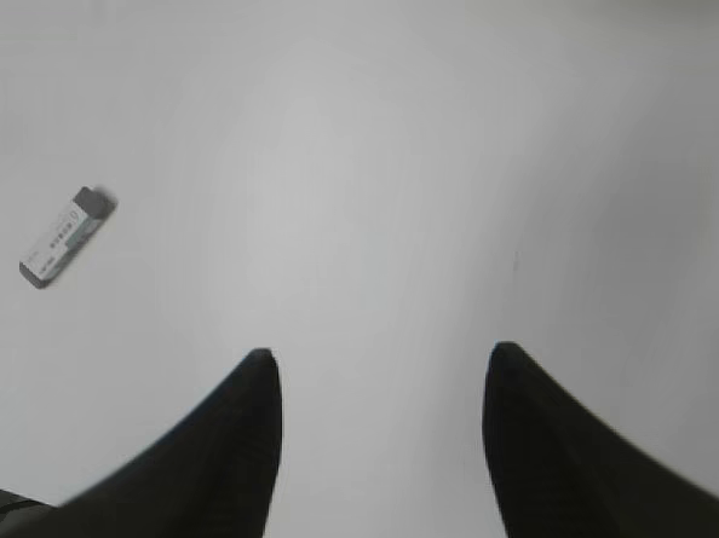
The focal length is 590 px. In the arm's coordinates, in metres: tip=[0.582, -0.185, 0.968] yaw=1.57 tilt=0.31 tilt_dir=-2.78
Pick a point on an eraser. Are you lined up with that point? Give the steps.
Eraser: pixel (90, 208)
Spot straight below the gripper: (417, 269)
Error right in the picture ≈ -0.166 m
Error up in the picture ≈ 0.031 m
Picture right, in the arm's axes = (cos(yaw), sin(yaw)) = (cos(1.57), sin(1.57)) = (0.001, 1.000)
Picture up, in the arm's axes = (-sin(yaw), cos(yaw)) = (-1.000, 0.001)
Move = error right × picture right + error up × picture up = -0.166 × (0.001, 1.000) + 0.031 × (-1.000, 0.001) = (-0.031, -0.166) m
New position = tip + move = (0.582, -0.185) + (-0.031, -0.166) = (0.551, -0.351) m
Distance to move = √((-0.031)² + (-0.166)²) = 0.169 m
Lined up (within 0.02 m)? 0.169 ≥ 0.02, so no
